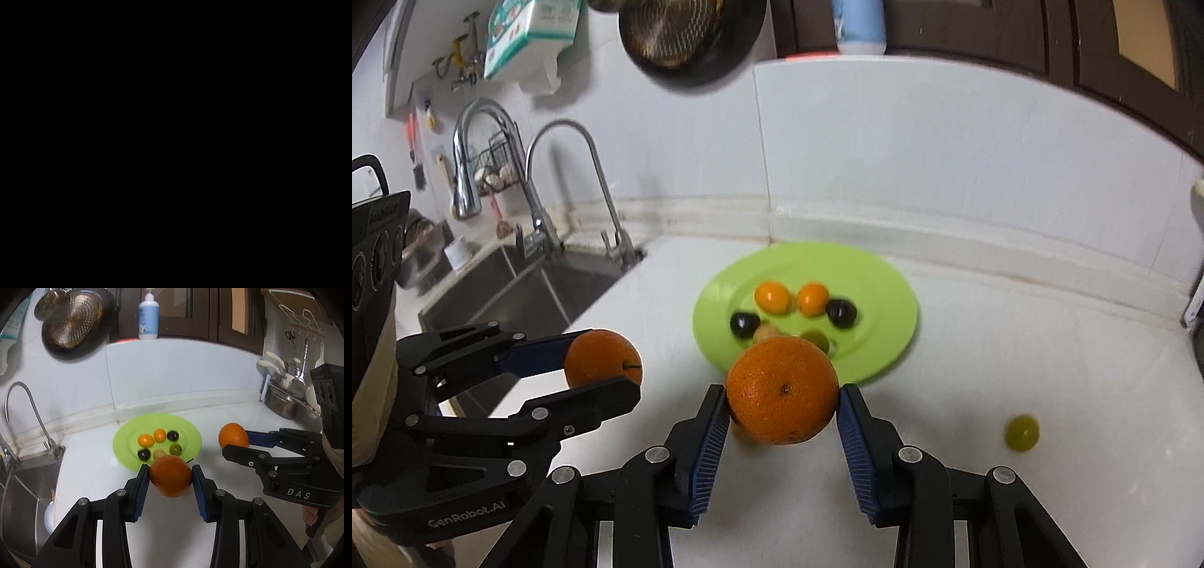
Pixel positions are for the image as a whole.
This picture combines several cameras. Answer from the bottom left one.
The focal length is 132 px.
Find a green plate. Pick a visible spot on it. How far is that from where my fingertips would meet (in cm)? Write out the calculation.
Where the fingertips would meet: pixel (170, 468), depth ≈ 13.1 cm
Green plate: pixel (189, 426), depth ≈ 36.3 cm
Ahead = object depth - fingertip depth = 36.3 - 13.1 = 23.2 cm
Right of the fingertips ≈ 5.3 cm
Down from the fingertips ≈ -5.7 cm
Total distance = √(ahead² + right² + down²) = √(23.2² + 5.3² + (-5.7)²) = 24.5 cm
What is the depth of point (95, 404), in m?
0.357
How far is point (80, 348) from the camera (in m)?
0.222
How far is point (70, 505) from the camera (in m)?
0.181
